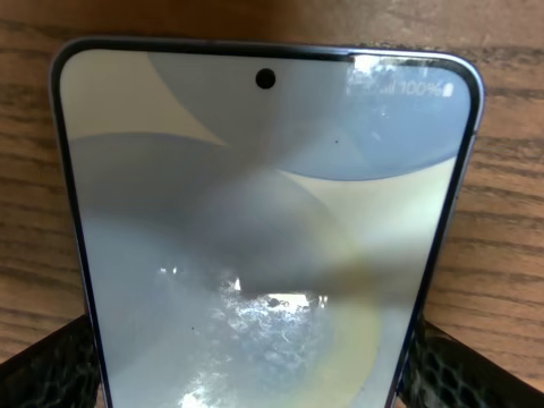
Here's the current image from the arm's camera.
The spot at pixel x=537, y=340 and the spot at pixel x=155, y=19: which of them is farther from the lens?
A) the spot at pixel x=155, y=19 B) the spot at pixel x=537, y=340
B
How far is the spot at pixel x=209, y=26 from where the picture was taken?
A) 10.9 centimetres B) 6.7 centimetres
B
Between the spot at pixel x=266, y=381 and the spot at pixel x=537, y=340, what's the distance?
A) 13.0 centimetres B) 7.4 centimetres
B
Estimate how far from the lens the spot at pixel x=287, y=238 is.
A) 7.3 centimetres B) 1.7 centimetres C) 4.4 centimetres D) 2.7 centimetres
A
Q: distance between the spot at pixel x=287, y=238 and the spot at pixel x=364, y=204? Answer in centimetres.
1.6 centimetres.
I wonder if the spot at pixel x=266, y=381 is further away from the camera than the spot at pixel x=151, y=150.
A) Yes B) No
A
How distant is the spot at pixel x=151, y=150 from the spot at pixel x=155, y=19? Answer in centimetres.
2.4 centimetres.
